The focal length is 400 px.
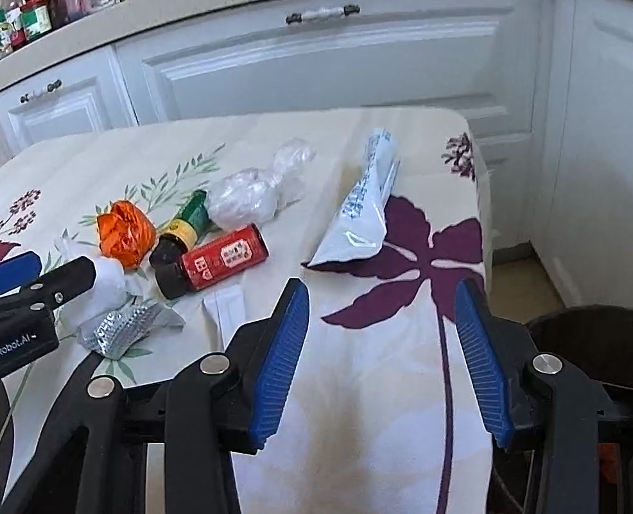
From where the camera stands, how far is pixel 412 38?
1.858 ft

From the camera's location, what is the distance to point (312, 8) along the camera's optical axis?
0.536 meters

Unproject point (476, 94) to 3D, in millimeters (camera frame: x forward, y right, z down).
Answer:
(632, 288, -293)

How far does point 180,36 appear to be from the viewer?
56.8 centimetres

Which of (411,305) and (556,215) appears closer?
(411,305)

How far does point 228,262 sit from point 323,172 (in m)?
0.123

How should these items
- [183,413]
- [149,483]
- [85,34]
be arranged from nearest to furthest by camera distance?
[183,413]
[149,483]
[85,34]

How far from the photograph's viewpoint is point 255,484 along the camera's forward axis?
145 mm

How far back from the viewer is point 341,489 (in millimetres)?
138

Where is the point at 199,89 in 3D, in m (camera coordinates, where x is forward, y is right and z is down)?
(0.636, -0.216, -0.285)

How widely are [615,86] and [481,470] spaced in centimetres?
56.5

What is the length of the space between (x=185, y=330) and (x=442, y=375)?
0.455 ft

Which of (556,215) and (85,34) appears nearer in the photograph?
(85,34)

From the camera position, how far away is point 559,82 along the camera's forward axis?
22.25 inches

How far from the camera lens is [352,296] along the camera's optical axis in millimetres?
212

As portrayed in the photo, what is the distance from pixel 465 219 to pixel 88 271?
0.229m

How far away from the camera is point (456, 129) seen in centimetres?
33.0
